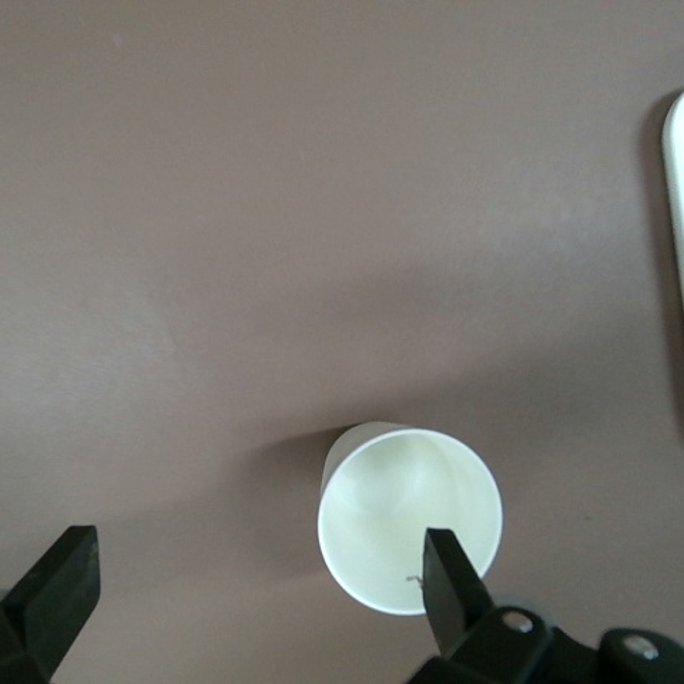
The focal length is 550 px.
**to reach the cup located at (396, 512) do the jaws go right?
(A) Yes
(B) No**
(A) Yes

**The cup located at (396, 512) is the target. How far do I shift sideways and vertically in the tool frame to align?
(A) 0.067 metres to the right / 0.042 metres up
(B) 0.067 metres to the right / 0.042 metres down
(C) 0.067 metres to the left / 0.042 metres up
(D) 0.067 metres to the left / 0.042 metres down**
(B) 0.067 metres to the right / 0.042 metres down

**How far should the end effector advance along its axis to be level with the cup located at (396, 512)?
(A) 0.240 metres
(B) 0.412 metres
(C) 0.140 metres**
(C) 0.140 metres

